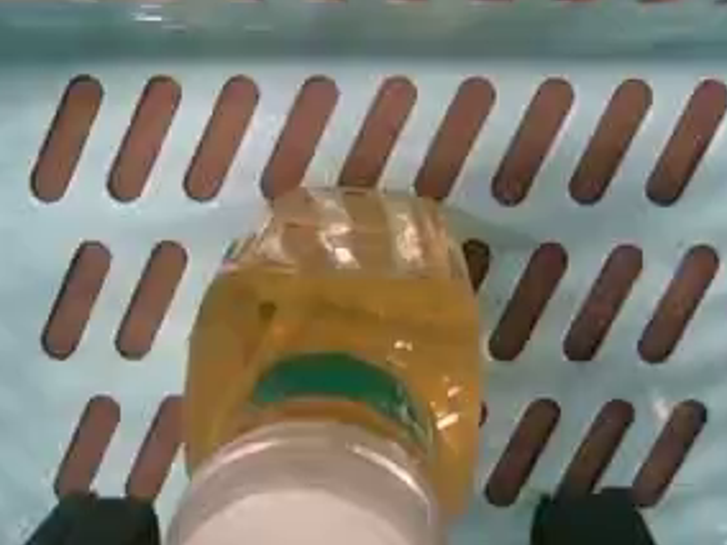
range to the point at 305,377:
16.8 cm.
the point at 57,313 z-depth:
29.6 cm.
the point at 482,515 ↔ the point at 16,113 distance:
18.1 cm.
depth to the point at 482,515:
30.8 cm.
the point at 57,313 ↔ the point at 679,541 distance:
20.1 cm.
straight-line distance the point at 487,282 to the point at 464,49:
6.7 cm.
